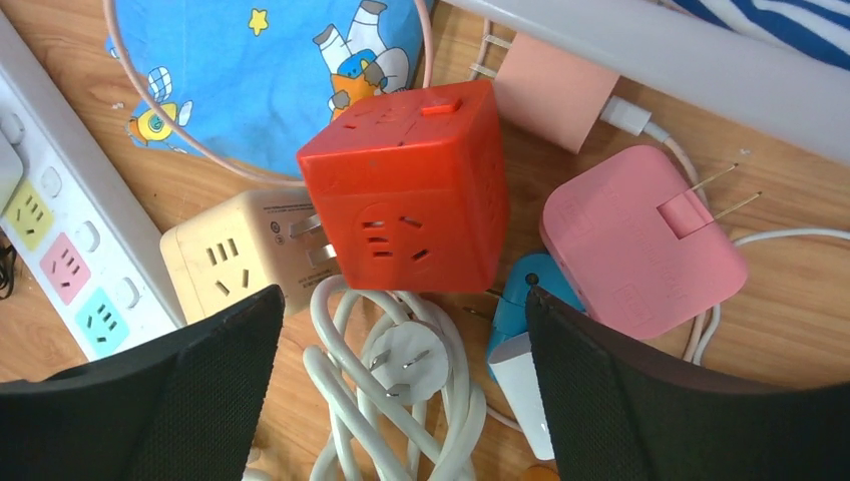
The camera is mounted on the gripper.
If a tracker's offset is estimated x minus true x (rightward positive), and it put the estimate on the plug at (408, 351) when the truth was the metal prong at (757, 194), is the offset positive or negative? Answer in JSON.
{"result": "negative"}

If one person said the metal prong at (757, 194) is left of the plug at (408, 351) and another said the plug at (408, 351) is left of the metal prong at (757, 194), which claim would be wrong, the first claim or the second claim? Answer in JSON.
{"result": "the first claim"}

